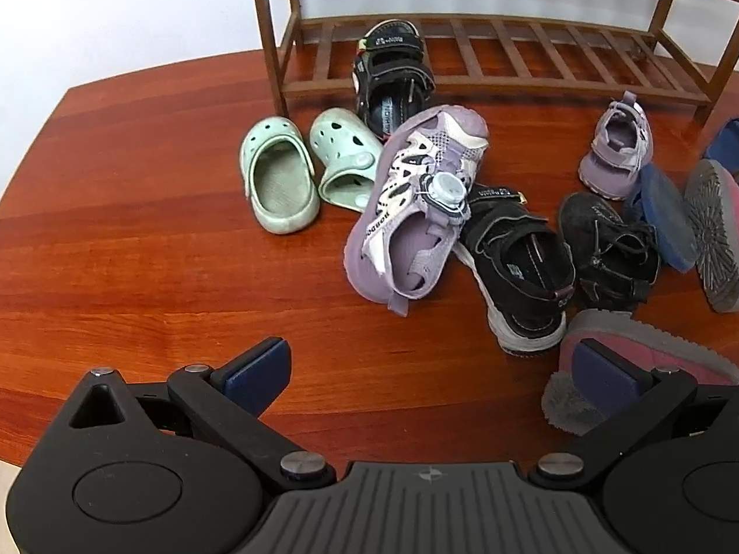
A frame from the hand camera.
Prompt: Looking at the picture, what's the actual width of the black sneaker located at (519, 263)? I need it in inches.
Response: 3.3

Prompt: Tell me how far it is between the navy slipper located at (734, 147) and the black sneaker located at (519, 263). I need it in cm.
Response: 50.4

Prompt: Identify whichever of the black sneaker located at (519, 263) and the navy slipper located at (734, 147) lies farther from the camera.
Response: navy slipper

